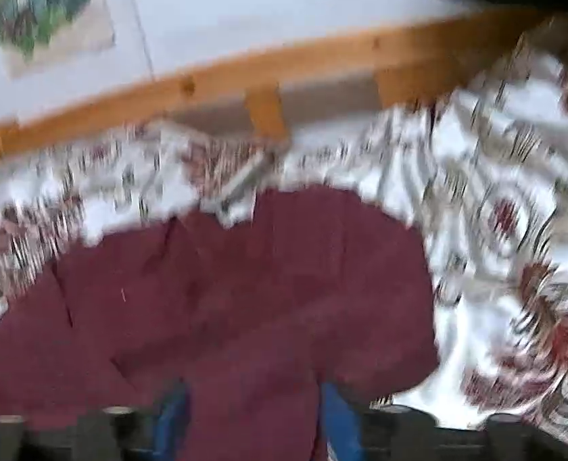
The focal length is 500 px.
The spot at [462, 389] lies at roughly 0.272 m from the camera.
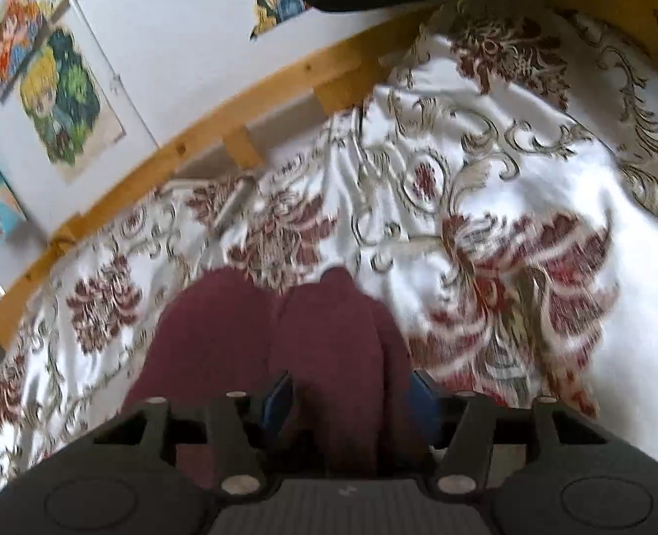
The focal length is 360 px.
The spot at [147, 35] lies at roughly 0.571 m from the camera.
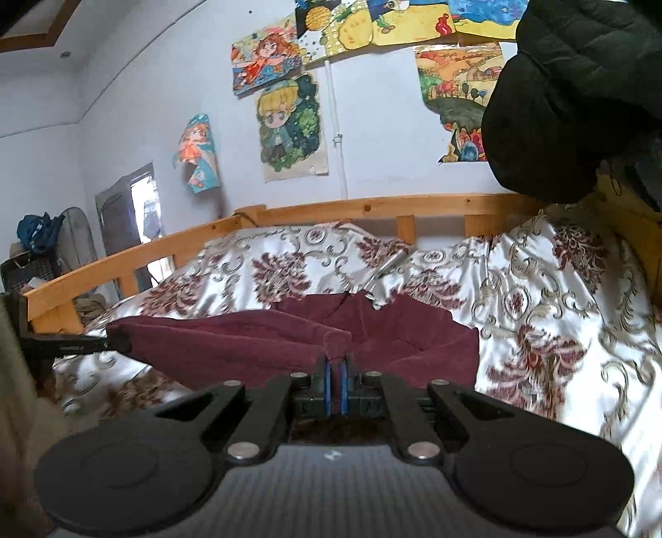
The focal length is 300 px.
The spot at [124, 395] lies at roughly 0.385 m from the camera.
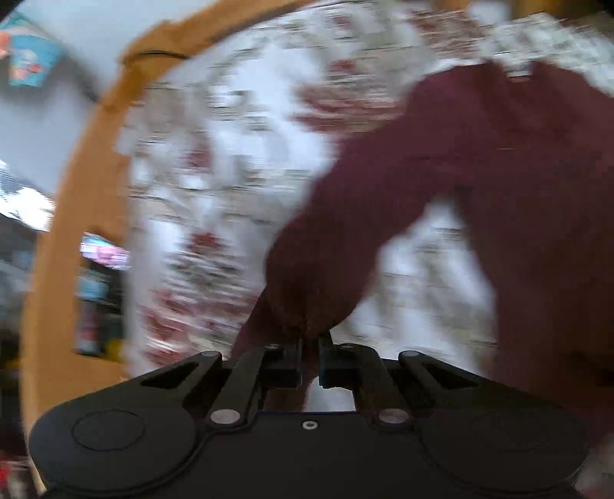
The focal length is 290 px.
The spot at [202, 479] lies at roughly 0.039 m from the camera.
